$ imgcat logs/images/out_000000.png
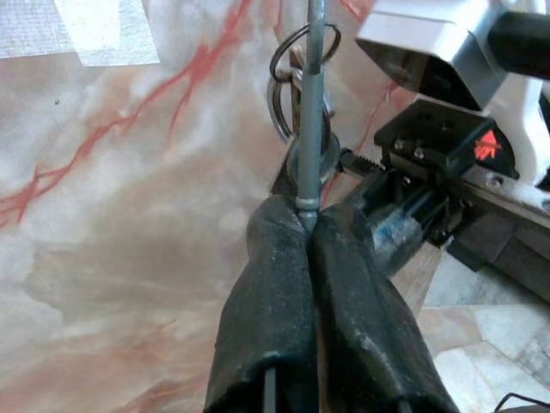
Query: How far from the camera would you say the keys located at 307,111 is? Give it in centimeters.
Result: 8.5
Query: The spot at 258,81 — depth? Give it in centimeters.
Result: 21.6
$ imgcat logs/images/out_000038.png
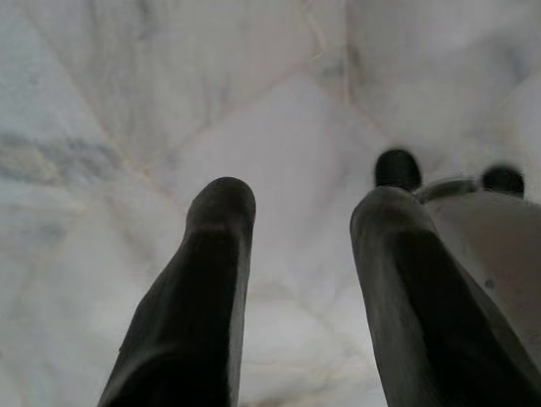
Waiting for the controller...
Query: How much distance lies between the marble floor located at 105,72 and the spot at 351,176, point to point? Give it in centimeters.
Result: 42.6
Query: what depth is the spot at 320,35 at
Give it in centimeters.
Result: 59.7
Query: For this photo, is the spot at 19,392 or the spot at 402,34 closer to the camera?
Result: spot at 402,34
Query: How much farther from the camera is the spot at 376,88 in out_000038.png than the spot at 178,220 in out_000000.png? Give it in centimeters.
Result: 37.4
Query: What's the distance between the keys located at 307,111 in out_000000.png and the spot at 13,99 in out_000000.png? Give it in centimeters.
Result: 13.8
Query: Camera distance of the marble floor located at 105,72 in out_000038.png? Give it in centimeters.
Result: 63.2
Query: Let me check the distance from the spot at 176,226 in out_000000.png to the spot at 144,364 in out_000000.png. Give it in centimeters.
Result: 12.4
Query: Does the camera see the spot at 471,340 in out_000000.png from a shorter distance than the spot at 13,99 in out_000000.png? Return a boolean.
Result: False
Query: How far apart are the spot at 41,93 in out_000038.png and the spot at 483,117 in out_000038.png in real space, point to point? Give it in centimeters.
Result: 70.1
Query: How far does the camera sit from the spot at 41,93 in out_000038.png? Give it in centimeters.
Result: 64.4
